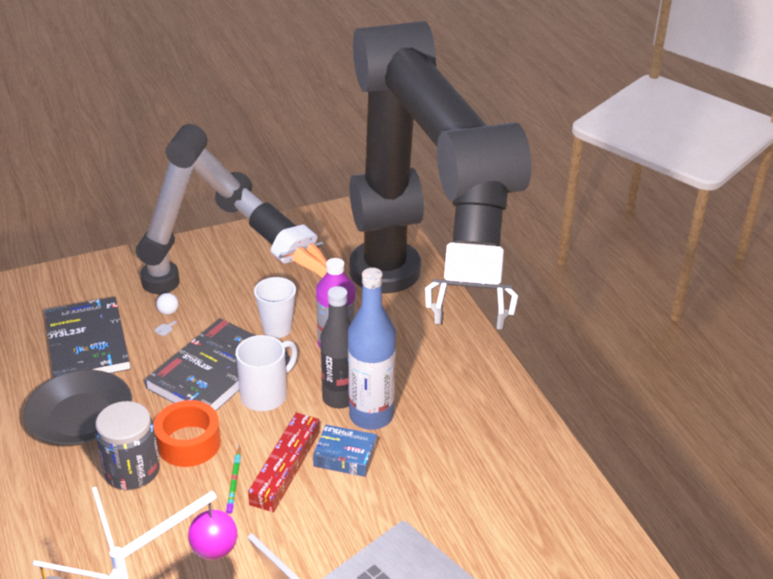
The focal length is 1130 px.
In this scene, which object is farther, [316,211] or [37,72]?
[37,72]

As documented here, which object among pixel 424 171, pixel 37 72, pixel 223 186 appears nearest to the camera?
pixel 223 186

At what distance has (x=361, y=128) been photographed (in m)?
3.92

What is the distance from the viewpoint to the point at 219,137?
12.667ft

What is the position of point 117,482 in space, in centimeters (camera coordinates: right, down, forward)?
(-42.1, 30.3, 177.2)

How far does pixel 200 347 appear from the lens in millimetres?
2015

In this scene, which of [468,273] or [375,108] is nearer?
[468,273]

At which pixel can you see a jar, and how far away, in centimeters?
[127,445], 172.4 centimeters

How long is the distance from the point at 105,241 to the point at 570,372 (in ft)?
4.70

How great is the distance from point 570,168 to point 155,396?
1.57m

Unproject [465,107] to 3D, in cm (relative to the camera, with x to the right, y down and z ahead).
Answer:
(12.2, -28.3, 175.8)

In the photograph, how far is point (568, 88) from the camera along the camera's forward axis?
4.16 meters

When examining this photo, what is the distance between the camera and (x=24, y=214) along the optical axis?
3.49m

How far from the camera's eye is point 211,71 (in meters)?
4.22

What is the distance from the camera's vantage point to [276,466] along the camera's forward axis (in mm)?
1782

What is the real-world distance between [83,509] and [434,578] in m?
0.56

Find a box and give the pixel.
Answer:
[283, 462]

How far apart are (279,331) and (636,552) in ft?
2.45

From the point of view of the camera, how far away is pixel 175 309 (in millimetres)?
2108
